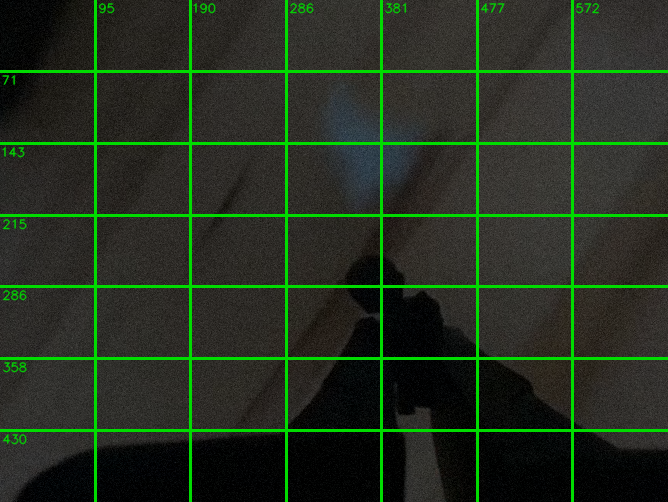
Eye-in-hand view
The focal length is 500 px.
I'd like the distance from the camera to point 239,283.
14cm
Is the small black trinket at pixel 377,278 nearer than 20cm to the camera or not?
yes
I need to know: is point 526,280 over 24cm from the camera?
no
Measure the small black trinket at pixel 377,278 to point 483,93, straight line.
6cm
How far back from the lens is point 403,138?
14cm
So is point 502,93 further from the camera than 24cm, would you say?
no
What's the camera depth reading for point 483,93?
13cm
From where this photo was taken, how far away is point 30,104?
14cm
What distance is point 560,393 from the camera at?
13cm
